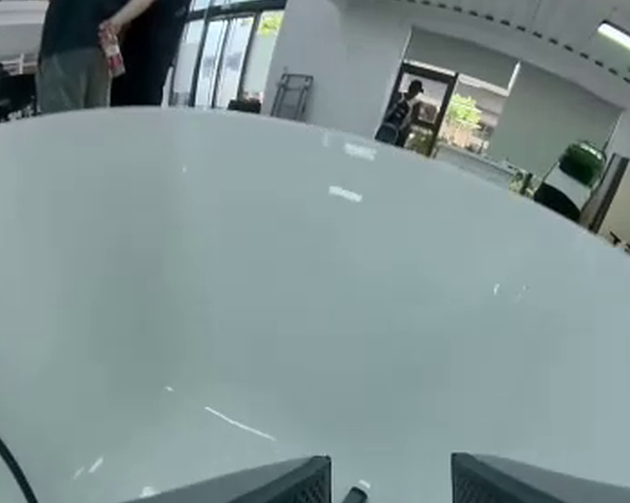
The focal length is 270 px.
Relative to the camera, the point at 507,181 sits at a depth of 270 cm.
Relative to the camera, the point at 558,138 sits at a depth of 292 cm.
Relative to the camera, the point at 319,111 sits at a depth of 463 cm.
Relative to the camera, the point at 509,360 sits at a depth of 30 cm.
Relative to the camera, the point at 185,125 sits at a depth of 47 cm.
